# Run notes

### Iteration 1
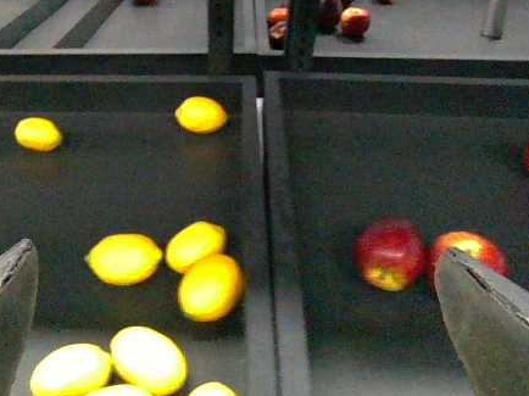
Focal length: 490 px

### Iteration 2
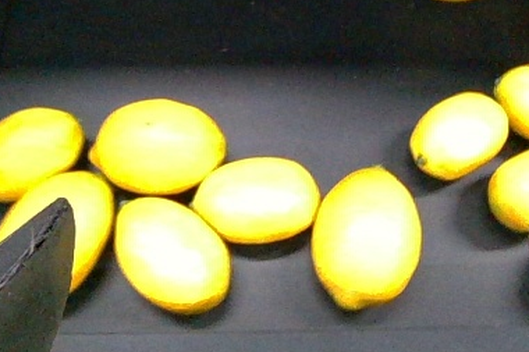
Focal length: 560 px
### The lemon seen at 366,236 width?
About 7.1 cm.

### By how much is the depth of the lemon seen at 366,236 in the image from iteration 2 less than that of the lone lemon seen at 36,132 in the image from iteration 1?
51.1 cm.

